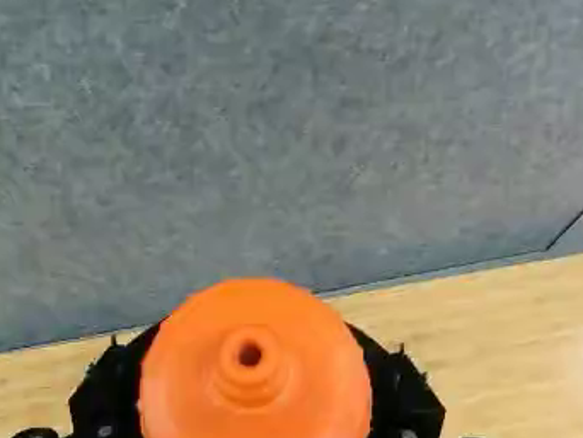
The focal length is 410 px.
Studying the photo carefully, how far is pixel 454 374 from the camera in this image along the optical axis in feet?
1.05

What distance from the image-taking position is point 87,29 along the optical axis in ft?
0.56

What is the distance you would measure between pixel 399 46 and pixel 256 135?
0.09m

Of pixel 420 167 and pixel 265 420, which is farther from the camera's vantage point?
pixel 420 167

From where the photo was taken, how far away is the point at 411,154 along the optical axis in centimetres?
28.1

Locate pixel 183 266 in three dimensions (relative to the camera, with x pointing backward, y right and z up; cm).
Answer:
(-31.6, -8.8, -3.8)

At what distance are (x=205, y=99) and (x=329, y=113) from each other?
0.232 ft

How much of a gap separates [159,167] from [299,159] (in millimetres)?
86

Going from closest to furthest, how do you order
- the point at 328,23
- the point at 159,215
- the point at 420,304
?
the point at 328,23 → the point at 159,215 → the point at 420,304

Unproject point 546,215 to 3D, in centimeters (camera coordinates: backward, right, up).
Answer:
(-38.1, 22.4, 0.1)

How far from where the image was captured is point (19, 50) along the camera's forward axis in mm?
170

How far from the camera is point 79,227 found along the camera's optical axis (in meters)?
0.26

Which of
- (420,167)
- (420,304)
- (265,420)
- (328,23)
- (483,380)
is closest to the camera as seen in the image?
(265,420)

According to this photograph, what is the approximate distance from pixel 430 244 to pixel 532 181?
0.297 feet

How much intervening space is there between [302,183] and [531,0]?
14.8cm

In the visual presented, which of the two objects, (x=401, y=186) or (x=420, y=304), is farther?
(x=420, y=304)

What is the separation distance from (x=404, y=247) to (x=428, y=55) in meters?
0.18

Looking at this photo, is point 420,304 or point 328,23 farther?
point 420,304

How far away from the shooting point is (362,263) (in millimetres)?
374

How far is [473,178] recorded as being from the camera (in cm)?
31.7

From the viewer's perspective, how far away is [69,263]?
28.0cm

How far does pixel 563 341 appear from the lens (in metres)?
0.34

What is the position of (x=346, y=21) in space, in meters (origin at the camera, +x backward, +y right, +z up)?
(-0.200, 0.024, 0.091)
